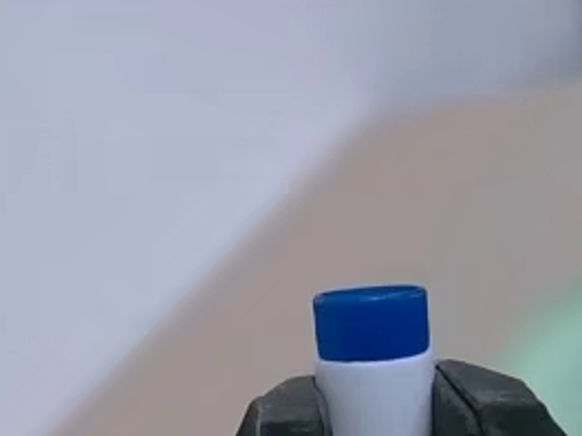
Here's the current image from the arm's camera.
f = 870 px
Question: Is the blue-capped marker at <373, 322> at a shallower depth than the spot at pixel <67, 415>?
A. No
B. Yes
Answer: B

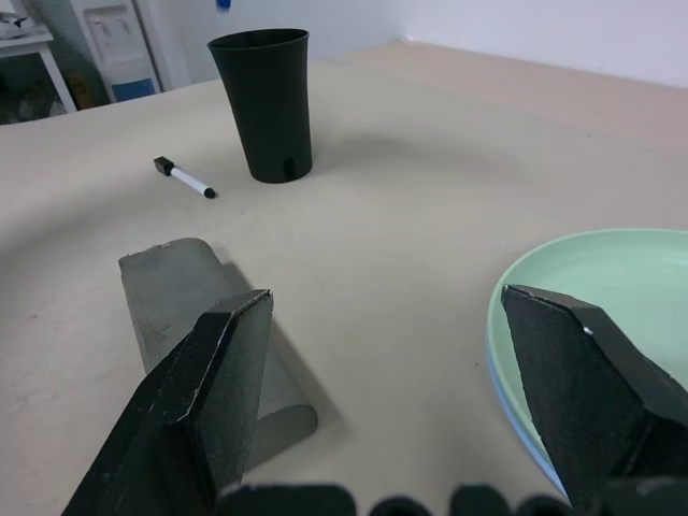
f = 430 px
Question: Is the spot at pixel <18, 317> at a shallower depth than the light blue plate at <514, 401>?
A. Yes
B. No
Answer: B

